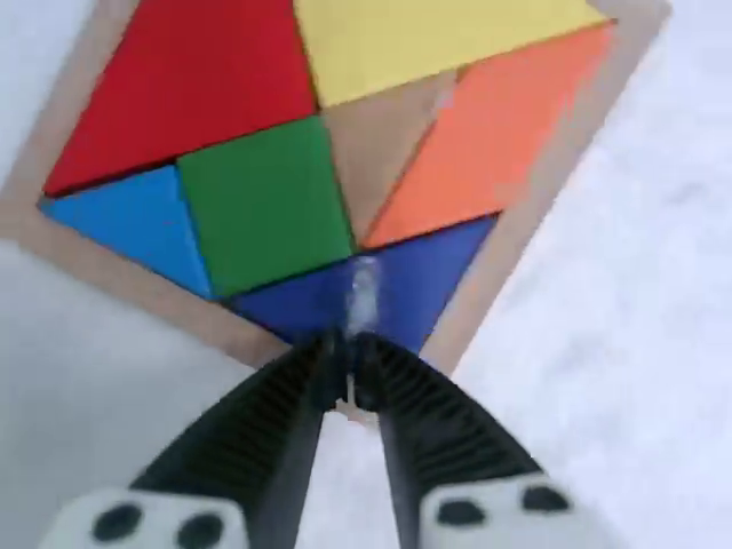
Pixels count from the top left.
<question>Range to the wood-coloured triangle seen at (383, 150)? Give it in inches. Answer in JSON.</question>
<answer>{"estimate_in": 5.2}</answer>
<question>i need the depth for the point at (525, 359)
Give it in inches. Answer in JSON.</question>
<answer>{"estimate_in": 5.7}</answer>
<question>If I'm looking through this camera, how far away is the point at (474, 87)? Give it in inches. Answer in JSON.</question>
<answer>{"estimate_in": 5.1}</answer>
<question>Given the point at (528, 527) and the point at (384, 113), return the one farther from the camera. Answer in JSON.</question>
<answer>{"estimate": "point at (384, 113)"}</answer>
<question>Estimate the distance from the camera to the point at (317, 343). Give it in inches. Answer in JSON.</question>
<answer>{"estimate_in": 4.8}</answer>
